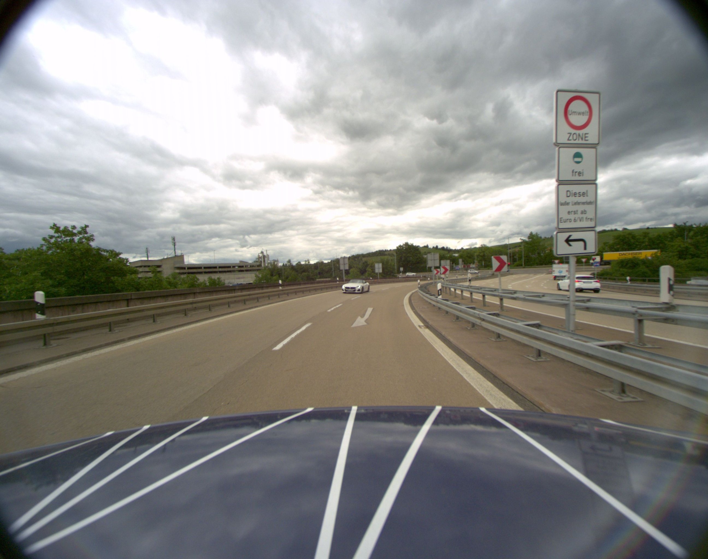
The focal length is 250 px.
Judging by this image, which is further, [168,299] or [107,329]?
[168,299]

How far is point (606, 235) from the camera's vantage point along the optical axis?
3904mm

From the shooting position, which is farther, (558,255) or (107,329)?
(107,329)

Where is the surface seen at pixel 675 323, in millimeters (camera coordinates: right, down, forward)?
(4677, 597, 3630)

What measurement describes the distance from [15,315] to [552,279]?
59.6 meters

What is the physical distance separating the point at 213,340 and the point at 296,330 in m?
2.30

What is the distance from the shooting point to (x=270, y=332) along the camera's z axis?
7.58 metres

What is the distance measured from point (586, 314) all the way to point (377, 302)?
37.2ft

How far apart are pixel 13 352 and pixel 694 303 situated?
82.6ft

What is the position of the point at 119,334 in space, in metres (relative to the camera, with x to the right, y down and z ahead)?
(-6.75, 1.49, 7.11)

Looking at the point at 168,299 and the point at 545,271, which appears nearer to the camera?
the point at 168,299

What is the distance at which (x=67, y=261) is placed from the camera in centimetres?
1837

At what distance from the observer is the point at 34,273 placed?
14285mm

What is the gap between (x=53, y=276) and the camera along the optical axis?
49.0 feet

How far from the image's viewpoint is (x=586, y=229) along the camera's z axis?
4.02 m

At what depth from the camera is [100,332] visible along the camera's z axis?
24.0ft

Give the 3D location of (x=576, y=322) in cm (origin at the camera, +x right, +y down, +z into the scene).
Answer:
(602, 110, 676)

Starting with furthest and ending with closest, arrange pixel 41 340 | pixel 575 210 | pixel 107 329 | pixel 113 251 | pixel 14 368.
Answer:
1. pixel 113 251
2. pixel 107 329
3. pixel 41 340
4. pixel 14 368
5. pixel 575 210

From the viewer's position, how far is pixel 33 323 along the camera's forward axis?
5.00 m

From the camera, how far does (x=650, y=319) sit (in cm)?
367

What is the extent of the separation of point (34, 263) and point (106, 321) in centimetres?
1508

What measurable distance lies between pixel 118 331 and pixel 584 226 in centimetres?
1156

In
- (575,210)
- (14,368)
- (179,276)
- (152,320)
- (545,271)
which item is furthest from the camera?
(545,271)
